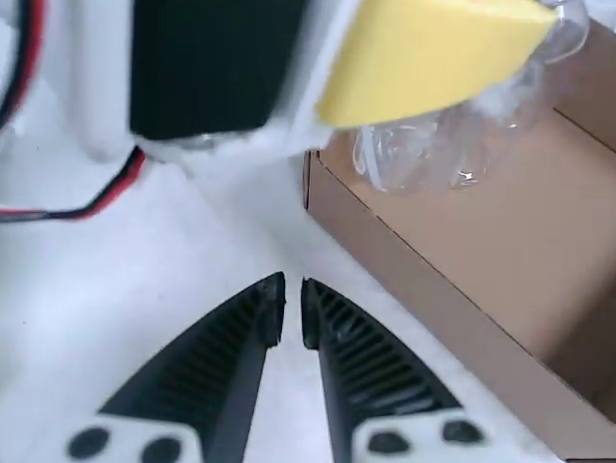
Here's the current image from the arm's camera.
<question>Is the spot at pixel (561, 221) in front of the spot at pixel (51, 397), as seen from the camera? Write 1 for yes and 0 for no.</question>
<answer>0</answer>
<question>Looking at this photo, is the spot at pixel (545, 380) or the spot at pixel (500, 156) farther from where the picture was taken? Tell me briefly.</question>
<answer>The spot at pixel (500, 156) is more distant.</answer>
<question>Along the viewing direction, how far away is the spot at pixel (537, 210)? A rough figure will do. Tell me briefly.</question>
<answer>It's roughly 247 millimeters from the lens.</answer>
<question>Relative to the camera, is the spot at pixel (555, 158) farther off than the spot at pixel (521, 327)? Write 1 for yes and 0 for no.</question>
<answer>1</answer>
